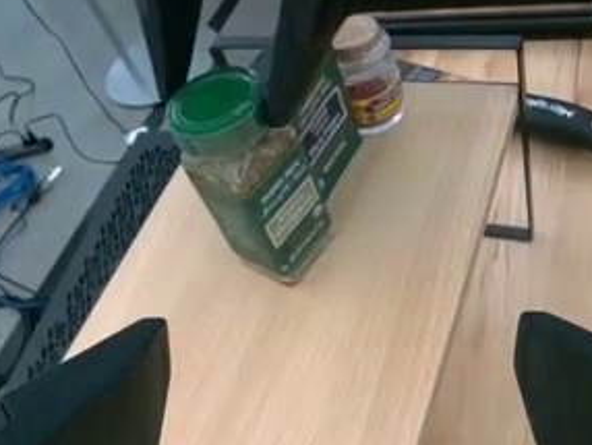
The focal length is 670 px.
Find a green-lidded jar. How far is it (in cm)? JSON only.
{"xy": [247, 162], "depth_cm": 29.3}
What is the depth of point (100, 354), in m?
0.087
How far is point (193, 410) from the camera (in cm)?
32.1
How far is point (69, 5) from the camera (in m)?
2.691
